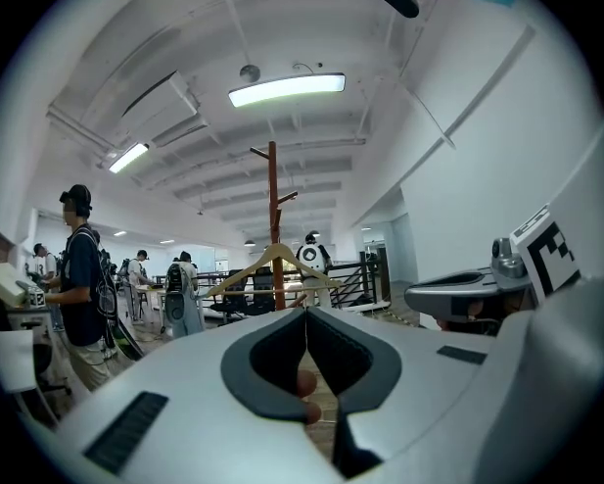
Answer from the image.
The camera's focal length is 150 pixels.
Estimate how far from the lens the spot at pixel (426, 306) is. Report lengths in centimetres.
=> Somewhere near 10.2 centimetres.
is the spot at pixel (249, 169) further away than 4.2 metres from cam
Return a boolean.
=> false
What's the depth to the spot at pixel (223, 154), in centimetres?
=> Estimated at 240.9 centimetres.
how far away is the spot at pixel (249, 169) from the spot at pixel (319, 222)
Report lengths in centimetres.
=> About 284.5 centimetres.
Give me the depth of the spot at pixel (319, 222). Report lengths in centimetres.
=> Roughly 509.0 centimetres.
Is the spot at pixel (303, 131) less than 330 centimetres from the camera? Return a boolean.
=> true
